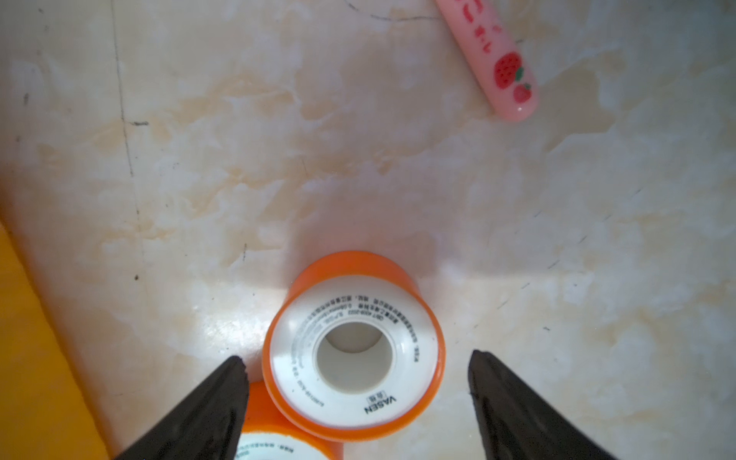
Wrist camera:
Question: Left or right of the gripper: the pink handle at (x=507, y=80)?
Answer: My answer: right.

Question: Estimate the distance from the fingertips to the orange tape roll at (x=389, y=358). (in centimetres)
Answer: About 1.7 cm from the orange tape roll at (x=389, y=358).

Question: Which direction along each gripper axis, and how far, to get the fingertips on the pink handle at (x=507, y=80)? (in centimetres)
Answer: Measured from the fingertips in gripper coordinates, the pink handle at (x=507, y=80) lies 5.3 cm right, 8.9 cm up and 4.4 cm forward.

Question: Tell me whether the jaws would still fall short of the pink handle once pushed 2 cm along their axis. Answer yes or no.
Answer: Yes.

